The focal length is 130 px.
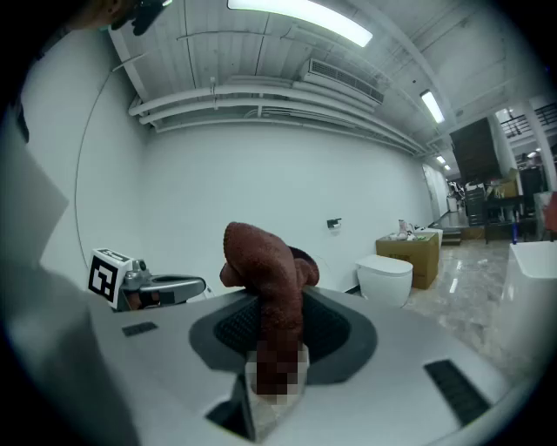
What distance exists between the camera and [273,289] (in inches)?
3.47

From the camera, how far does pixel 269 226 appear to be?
1.413 meters

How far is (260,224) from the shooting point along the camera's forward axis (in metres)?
1.388

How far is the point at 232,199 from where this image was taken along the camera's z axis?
52.16 inches

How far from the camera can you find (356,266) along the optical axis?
156.6cm

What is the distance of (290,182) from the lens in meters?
1.531

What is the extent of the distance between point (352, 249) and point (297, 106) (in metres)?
1.997

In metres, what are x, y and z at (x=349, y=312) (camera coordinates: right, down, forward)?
(0.036, 0.049, 0.060)

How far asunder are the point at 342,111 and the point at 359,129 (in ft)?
2.309

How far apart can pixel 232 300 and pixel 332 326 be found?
0.065 meters

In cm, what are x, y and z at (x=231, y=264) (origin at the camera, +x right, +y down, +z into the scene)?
(-4.2, 3.2, 9.6)

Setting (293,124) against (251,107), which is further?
(293,124)

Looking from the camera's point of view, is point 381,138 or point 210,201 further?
point 381,138

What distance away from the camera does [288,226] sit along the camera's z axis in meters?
1.476

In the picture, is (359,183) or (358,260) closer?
(358,260)

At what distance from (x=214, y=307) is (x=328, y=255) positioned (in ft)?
5.513

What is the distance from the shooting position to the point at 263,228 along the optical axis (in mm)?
1392

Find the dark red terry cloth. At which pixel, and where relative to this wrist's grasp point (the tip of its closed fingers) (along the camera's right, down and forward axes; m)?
(266, 260), offset (-0.006, -0.026, -0.013)
